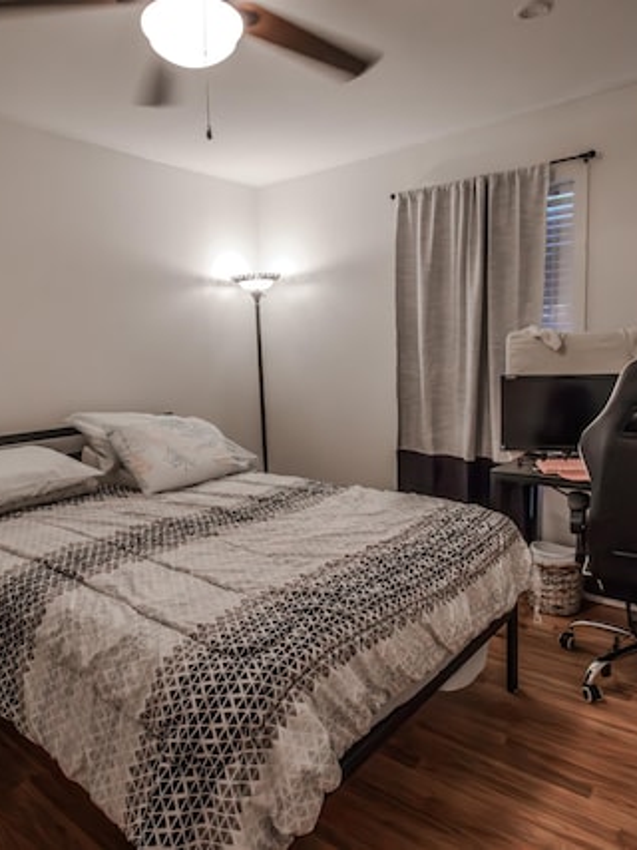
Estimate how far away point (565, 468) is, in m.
2.682
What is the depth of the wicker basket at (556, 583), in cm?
299.2
